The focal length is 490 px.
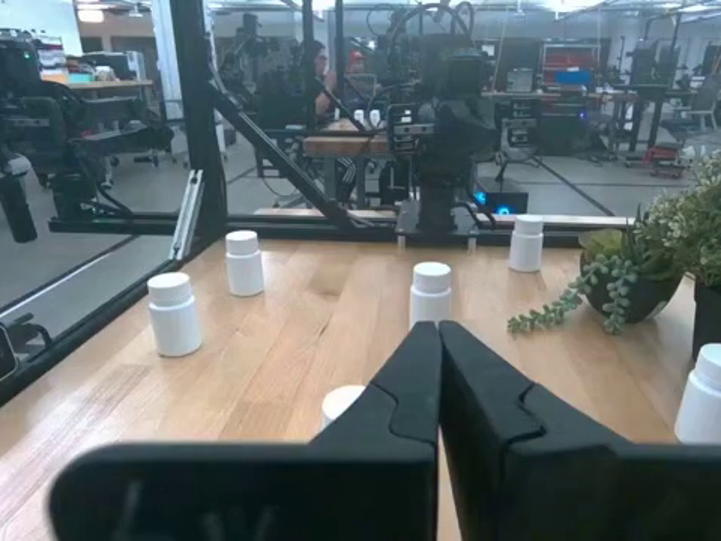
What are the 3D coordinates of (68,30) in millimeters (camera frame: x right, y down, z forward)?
(-2394, -1969, 4104)

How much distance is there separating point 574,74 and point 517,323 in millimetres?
4245

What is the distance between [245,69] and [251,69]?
0.115 ft

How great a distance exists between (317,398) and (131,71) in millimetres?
4923

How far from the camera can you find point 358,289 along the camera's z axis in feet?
1.959

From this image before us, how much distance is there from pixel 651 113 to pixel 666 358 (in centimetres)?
447.9

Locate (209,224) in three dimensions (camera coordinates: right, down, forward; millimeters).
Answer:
(-234, -72, 775)

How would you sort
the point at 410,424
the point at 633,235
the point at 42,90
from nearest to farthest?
the point at 410,424, the point at 633,235, the point at 42,90

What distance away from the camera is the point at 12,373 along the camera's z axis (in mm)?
414

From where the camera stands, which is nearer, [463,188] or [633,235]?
[633,235]

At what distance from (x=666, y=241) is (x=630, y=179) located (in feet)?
13.181

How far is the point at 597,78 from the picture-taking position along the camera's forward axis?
13.340ft

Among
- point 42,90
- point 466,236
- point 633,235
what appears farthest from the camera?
point 42,90

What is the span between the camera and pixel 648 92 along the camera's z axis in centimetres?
395.7

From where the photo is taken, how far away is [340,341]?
48.1 cm

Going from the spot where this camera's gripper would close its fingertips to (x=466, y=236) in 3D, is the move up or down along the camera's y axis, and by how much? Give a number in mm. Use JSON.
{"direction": "up", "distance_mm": 70}

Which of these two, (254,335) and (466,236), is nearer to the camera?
(254,335)

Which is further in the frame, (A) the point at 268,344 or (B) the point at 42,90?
(B) the point at 42,90

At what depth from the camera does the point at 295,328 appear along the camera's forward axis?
20.04 inches

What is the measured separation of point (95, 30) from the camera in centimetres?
437.6

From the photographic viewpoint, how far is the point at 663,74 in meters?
3.934

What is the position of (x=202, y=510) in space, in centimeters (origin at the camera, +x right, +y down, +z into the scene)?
(-1.1, 1.7, 3.6)

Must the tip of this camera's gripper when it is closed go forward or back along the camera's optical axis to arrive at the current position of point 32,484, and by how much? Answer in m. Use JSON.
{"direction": "forward", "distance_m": 0.212}

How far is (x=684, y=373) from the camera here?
16.26 inches

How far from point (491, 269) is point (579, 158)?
427.0cm

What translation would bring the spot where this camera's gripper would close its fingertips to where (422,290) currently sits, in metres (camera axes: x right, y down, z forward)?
(0.043, 0.001, 0.352)

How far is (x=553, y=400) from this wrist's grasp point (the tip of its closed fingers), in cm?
4.2
